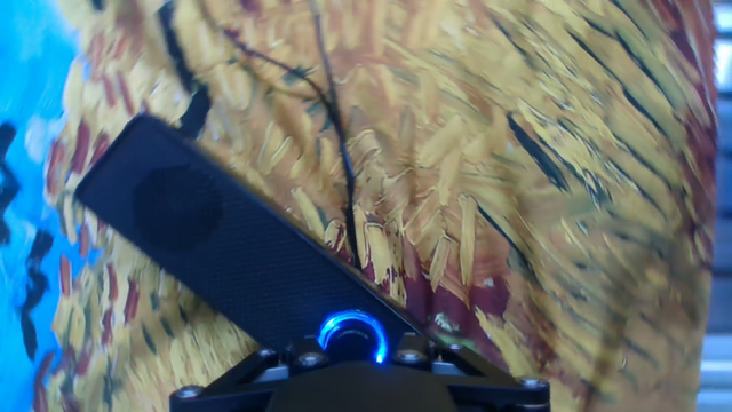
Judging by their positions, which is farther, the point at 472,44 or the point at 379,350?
the point at 472,44

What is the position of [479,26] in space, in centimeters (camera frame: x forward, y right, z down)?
(33.4, 7.1, -11.3)

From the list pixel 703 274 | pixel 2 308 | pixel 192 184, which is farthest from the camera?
pixel 703 274

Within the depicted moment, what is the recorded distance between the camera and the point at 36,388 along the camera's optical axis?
0.309 m

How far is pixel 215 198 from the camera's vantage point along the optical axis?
0.268 metres

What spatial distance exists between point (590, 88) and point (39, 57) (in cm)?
34.3

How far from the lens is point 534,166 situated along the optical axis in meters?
0.341

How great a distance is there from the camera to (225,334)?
0.320 metres

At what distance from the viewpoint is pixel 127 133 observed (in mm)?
267

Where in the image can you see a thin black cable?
[350, 177]

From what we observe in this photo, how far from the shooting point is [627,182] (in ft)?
1.141

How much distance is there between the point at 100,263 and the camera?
0.311 metres

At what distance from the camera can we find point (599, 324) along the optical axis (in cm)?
34.8

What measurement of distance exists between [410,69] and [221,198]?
0.145m

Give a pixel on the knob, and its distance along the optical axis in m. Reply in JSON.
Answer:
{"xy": [353, 335], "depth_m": 0.269}

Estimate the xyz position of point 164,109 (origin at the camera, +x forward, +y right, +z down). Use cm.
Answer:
(31.3, -12.4, -5.6)

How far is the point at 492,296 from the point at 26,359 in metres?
0.288

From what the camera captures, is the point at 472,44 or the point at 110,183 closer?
the point at 110,183

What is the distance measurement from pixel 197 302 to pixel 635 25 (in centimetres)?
33.6
